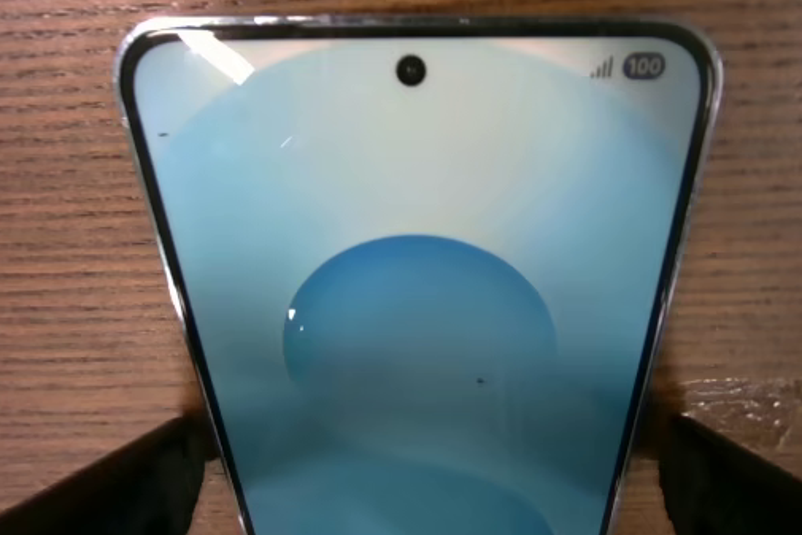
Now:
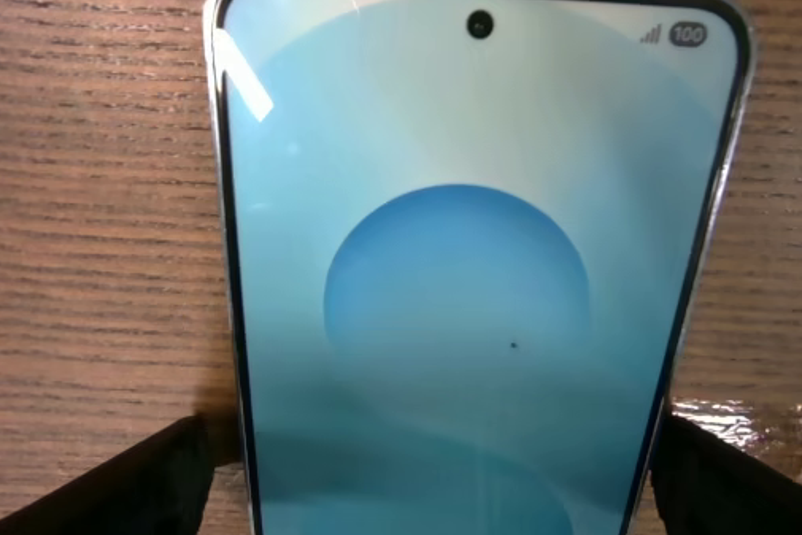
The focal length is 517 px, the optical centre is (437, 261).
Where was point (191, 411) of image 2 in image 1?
[159, 426]
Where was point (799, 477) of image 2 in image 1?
[777, 447]
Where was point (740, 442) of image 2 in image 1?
[712, 419]
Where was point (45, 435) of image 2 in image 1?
[23, 458]
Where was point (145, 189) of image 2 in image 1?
[60, 224]
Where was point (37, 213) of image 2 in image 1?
out of view
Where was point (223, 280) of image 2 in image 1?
[159, 305]
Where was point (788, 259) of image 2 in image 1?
[755, 238]
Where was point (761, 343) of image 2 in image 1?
[730, 325]
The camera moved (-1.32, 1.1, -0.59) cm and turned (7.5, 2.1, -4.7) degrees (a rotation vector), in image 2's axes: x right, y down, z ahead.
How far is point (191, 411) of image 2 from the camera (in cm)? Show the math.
Same point in image 1: (159, 426)
Lens distortion: small
Without the rotation = (159, 426) rotated by (-7.5, -2.1, 4.7) degrees = (103, 482)
Disparity in x = 103 - 191 = -88 px
Pixels from centre = 103 - 437 = -334 px
Depth = (focal length · move right - pixels from centre · move ahead) / disparity = (517 · (-1.32) - (-334) · (-0.59)) / (-88) = (-682.44 - 197.06) / (-88) = -879.5 / (-88) = 10.0 cm
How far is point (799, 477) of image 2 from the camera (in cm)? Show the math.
Same point in image 1: (777, 447)
Lens distortion: small
Without the rotation = (777, 447) rotated by (-7.5, -2.1, 4.7) degrees = (751, 550)
Disparity in y = 550 - 477 = 73 px
Pixels from centre = 550 - 261 = 289 px
Depth = (focal length · move down - pixels from centre · move ahead) / disparity = (517 · 1.1 - 289 · (-0.59)) / 73 = (568.7 - (-170.51)) / 73 = 739.21 / 73 = 10.1 cm
